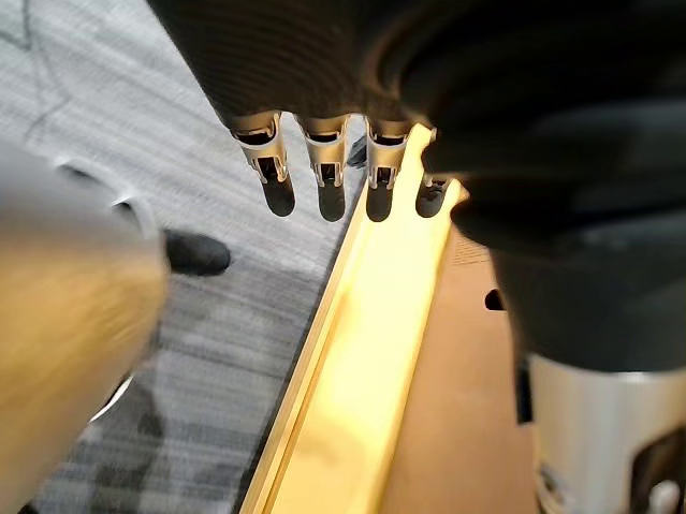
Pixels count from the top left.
**Question:** What's the distance between pixel (242, 370) and the grey carpet floor near (108, 106)?
a: 88.2 cm
b: 45.6 cm
**Answer:** b

**Question:** Can you estimate how far pixel (404, 336) is from pixel (37, 138)?
a: 101.1 cm
b: 176.4 cm
c: 57.9 cm
**Answer:** c

**Question:** How far is it from pixel (26, 24) over to pixel (111, 463)?
a: 64.0 cm
b: 129.5 cm
**Answer:** a

**Question:** Please report the distance between the lens and the grey carpet floor near (108, 106).
a: 28.5 cm
b: 50.5 cm
**Answer:** b

